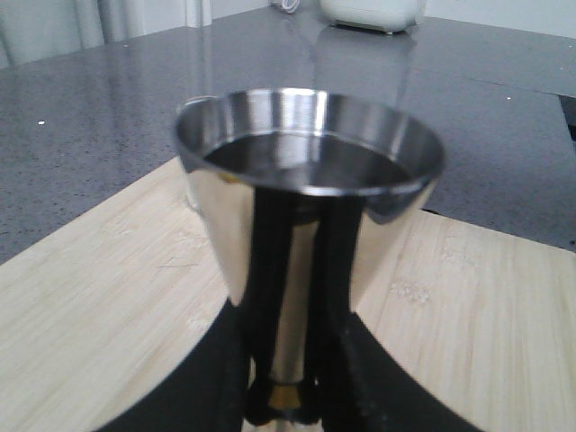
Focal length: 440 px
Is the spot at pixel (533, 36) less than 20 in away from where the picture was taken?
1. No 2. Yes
1.
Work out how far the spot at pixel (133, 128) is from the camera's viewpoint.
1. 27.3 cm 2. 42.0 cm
2.
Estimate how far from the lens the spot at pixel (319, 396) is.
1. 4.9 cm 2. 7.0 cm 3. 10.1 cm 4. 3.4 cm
2.
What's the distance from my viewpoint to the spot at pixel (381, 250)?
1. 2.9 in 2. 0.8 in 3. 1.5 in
1.
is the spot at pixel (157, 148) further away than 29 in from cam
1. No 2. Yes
1.
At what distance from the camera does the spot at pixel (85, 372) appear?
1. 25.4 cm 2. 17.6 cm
2.
